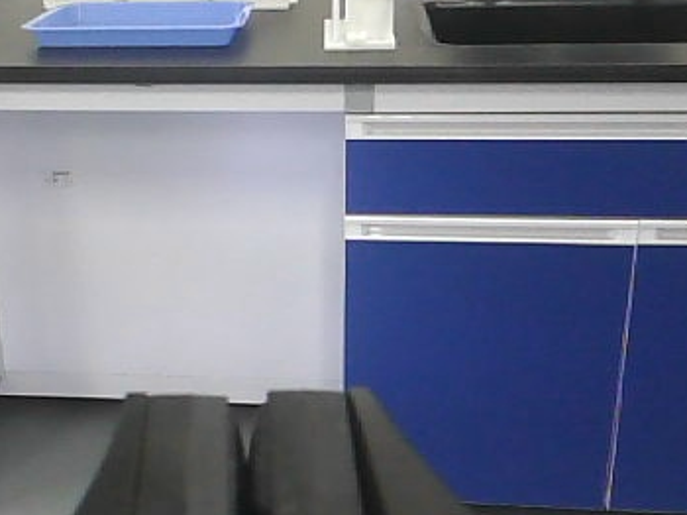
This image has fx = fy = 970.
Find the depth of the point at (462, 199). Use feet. 4.4 ft.
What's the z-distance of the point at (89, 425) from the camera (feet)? 6.1 ft.
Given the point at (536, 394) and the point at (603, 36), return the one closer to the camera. The point at (536, 394).
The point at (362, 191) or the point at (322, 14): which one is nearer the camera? The point at (362, 191).
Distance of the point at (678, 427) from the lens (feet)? 4.9 ft.
